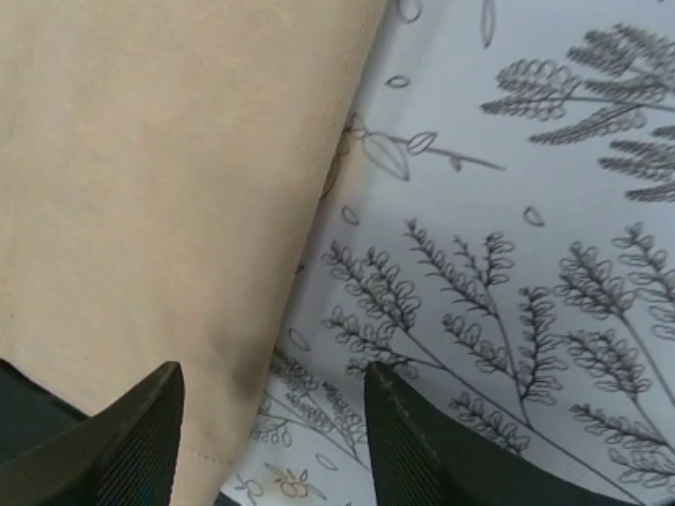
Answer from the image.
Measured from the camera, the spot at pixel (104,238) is 16.6cm away.
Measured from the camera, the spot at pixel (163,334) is 16.6cm away.
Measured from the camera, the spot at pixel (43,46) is 15.5cm away.
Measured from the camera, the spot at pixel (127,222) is 16.0cm away.
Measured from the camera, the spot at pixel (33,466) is 8.1cm away.
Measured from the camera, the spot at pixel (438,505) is 8.0cm away.
